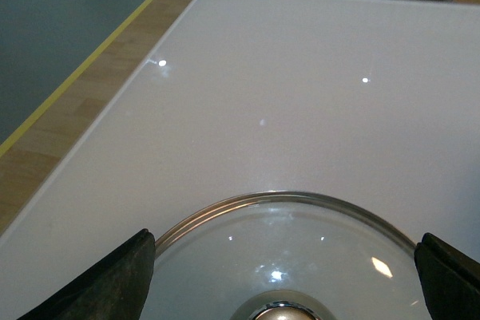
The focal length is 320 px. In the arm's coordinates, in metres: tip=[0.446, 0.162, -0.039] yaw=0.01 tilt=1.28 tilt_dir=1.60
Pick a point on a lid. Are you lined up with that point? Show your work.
Lid: at (279, 242)
Going straight down, the gripper lands at: (279, 302)
Error right in the image ≈ 0.005 m
Error up in the image ≈ 0.075 m
Image right, in the arm's axes = (cos(yaw), sin(yaw)) = (cos(0.01), sin(0.01)) = (1.000, 0.010)
Image up, in the arm's axes = (-sin(yaw), cos(yaw)) = (-0.010, 1.000)
Move = error right × image right + error up × image up = 0.005 × (1.000, 0.010) + 0.075 × (-0.010, 1.000) = (0.004, 0.075) m
New position = tip + move = (0.446, 0.162) + (0.004, 0.075) = (0.450, 0.237) m
Distance to move = √(0.004² + 0.075²) = 0.075 m
Lined up (within 0.02 m)? 0.075 ≥ 0.02, so no
